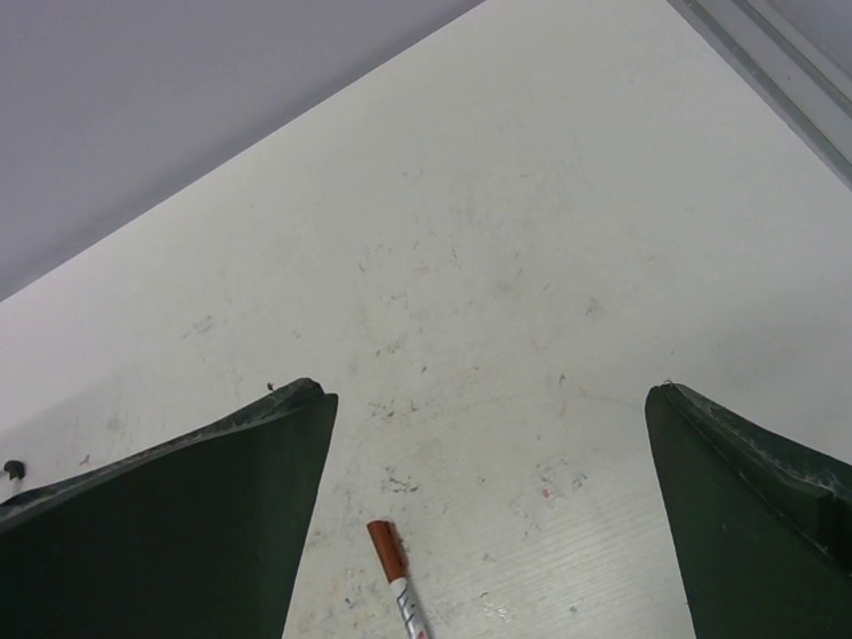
Along where the gripper points, the separation between its tips and the marker near <384, 538> is 5.0 centimetres.
The lateral move that lines the hand up with the marker near <384, 538> is 7.2 centimetres to the left.
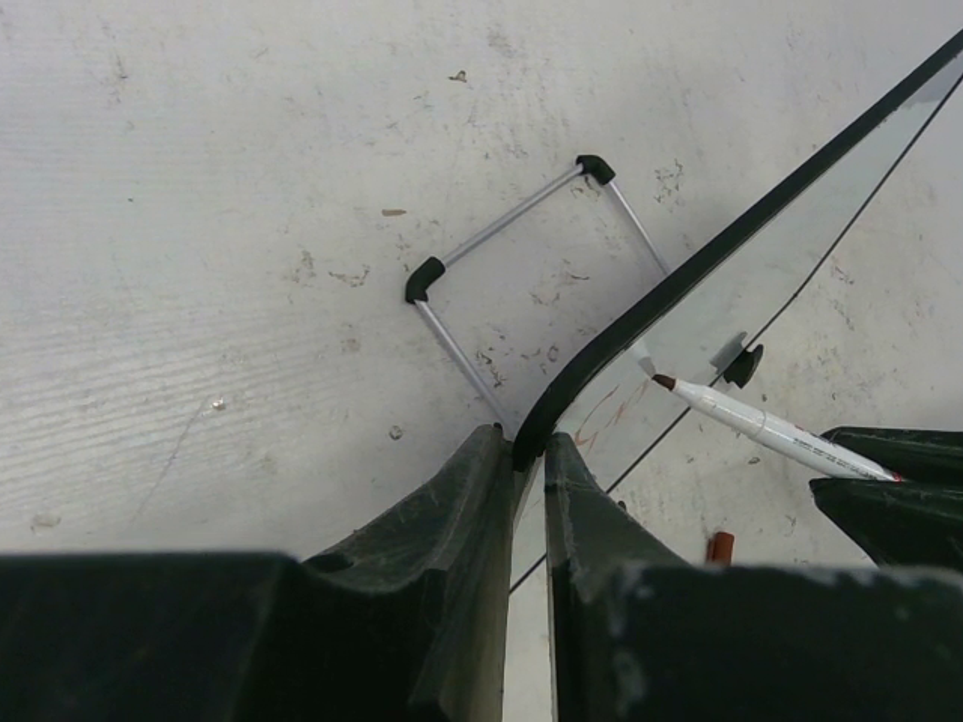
Along where the gripper points, the separation between its tips and the marker near <757, 424> is 3.0 centimetres.
The lateral move that lines the hand up with the marker near <757, 424> is 6.7 centimetres to the right.
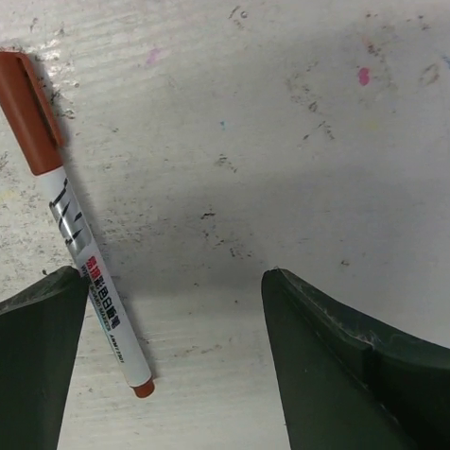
Along where the gripper points, the separation between its tips and the marker near <8, 67> is 4.1 centimetres.
The lateral move that lines the hand up with the marker near <8, 67> is 5.3 centimetres to the left.
